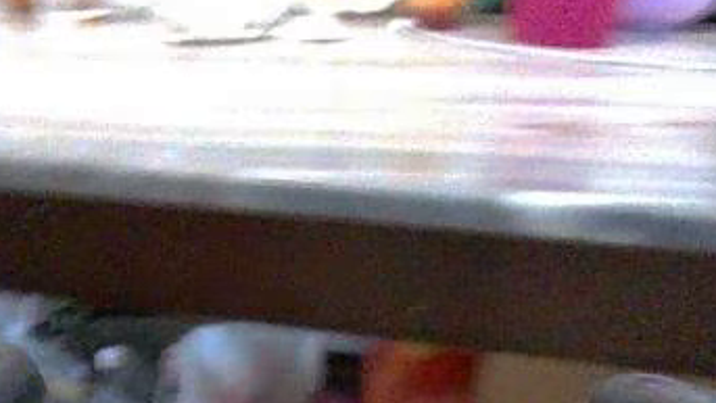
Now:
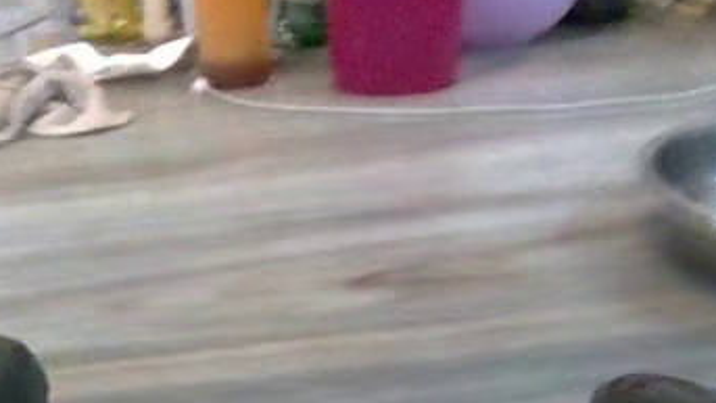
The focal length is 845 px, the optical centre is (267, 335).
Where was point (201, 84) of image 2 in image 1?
[400, 23]
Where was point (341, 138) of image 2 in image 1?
[514, 64]
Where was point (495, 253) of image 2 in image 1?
[624, 125]
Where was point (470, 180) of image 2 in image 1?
[612, 93]
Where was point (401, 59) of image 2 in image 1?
[568, 18]
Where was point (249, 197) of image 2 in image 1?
[447, 84]
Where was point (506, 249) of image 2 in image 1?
[632, 125]
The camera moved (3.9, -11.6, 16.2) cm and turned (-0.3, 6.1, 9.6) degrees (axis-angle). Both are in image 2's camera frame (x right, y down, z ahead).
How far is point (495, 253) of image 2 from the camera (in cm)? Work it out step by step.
Match in image 1: (624, 125)
Lens distortion: small
With the camera's turn undone = (624, 125) rotated by (0.3, -6.1, -9.6) degrees = (485, 81)
Disparity in y = 81 - 253 = -172 px
Pixels from centre = 81 - 335 = -254 px
Depth = (focal length × move down - pixels from centre × move ahead) / disparity = (845 × (-11.6) - (-254) × 16.2) / (-172) = (-9802 - (-4114.8)) / (-172) = -5687.2 / (-172) = 33.1 cm
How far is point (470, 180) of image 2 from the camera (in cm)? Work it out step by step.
Match in image 1: (612, 93)
Lens distortion: small
With the camera's turn undone = (612, 93) rotated by (0.3, -6.1, -9.6) degrees = (469, 51)
Disparity in y = 51 - 180 = -129 px
Pixels from centre = 51 - 335 = -284 px
Depth = (focal length × move down - pixels from centre × move ahead) / disparity = (845 × (-11.6) - (-284) × 16.2) / (-129) = (-9802 - (-4600.8)) / (-129) = -5201.2 / (-129) = 40.3 cm
